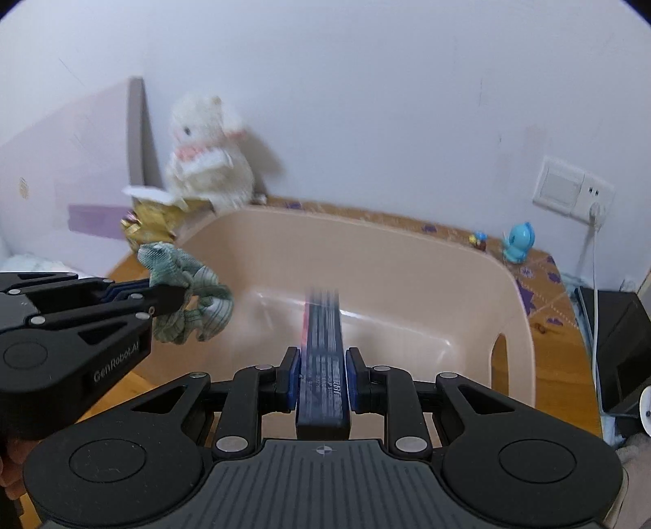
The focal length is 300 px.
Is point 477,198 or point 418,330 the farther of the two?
point 477,198

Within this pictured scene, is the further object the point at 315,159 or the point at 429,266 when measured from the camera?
the point at 315,159

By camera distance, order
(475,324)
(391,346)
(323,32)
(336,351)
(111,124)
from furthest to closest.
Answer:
(111,124) > (323,32) > (391,346) > (475,324) > (336,351)

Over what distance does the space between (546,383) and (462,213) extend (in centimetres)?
33.3

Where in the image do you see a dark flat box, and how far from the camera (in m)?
(324, 350), 0.132 m

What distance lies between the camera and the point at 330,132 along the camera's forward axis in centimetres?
47.3

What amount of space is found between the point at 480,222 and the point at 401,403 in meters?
0.519

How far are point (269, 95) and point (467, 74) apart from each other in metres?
0.331

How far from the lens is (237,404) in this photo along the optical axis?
7.3 centimetres

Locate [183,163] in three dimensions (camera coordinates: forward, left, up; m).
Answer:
(0.442, 0.243, 0.205)

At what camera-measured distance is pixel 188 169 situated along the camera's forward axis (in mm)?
432

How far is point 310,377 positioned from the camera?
0.118m

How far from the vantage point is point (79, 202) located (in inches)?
23.65

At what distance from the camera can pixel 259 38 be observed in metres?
0.378

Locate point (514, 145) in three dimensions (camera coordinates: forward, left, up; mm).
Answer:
(390, -307, 230)

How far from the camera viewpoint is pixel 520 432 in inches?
2.12

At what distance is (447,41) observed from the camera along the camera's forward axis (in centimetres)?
31.7

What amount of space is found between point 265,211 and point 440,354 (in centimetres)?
24.1
